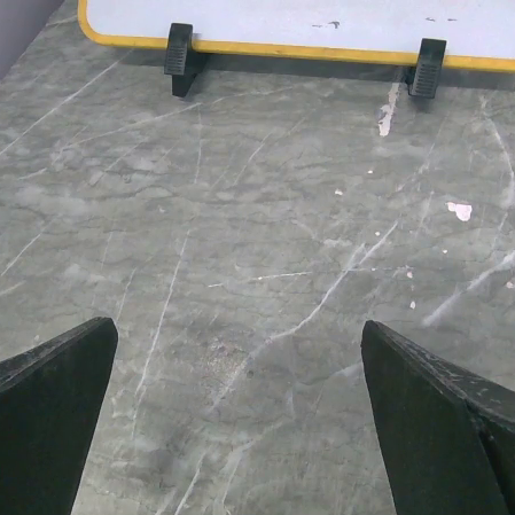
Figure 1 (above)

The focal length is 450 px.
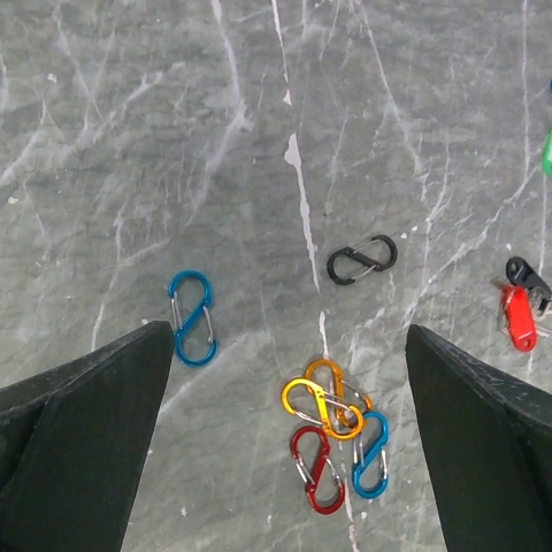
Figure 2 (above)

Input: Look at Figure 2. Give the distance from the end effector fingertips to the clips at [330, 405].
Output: about 13cm
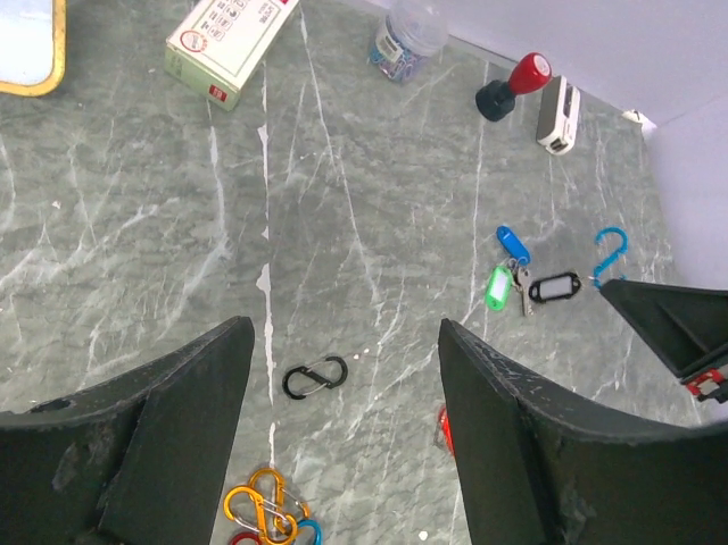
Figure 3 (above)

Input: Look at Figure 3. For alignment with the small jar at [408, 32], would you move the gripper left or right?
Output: right
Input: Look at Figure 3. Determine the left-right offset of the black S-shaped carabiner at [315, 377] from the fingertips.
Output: left 4cm
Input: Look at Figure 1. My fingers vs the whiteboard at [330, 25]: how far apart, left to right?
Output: right 4cm
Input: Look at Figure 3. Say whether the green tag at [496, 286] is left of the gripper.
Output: no
